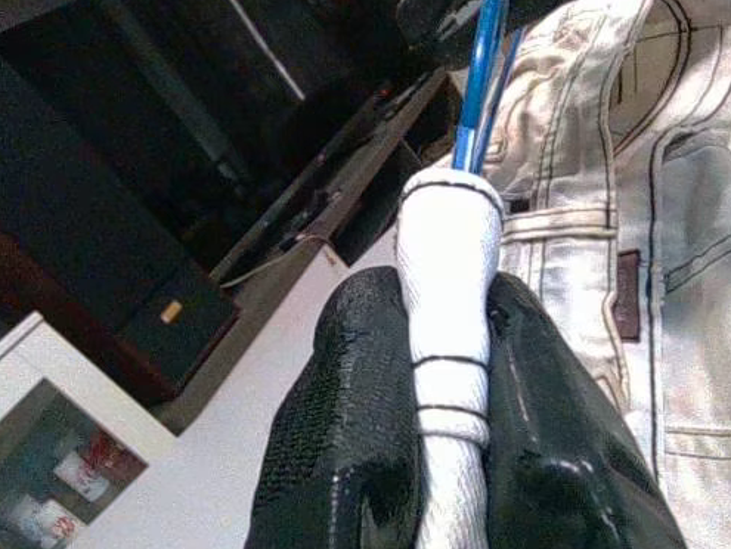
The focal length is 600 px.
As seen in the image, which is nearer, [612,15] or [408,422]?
[408,422]

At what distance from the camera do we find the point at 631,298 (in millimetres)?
246

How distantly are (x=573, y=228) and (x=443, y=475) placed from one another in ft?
0.694

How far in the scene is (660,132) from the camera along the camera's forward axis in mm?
279

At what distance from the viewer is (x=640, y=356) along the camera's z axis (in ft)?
0.766

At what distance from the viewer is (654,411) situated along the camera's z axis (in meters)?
0.218

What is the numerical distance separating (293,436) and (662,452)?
7.35 inches

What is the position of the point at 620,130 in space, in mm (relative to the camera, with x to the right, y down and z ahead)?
(127, -72, 295)

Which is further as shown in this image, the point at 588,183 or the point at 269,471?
the point at 588,183

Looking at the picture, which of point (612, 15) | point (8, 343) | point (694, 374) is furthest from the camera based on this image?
point (8, 343)

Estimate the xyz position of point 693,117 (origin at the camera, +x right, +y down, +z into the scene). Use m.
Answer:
(0.159, -0.076, 0.285)

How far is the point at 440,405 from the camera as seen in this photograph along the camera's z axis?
0.219 feet

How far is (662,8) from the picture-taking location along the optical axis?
0.983ft

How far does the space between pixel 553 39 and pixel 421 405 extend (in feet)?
0.971

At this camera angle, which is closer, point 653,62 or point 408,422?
point 408,422

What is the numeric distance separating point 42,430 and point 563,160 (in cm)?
93.9

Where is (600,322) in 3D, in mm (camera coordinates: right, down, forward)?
(90, 18, 231)

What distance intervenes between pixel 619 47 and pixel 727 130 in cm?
11.1

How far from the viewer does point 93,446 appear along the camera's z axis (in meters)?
0.983

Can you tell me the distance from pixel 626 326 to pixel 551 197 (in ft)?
0.209

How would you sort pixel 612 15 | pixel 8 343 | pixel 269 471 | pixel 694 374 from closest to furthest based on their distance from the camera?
1. pixel 269 471
2. pixel 694 374
3. pixel 612 15
4. pixel 8 343

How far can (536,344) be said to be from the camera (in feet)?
0.230

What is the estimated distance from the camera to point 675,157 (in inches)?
10.76
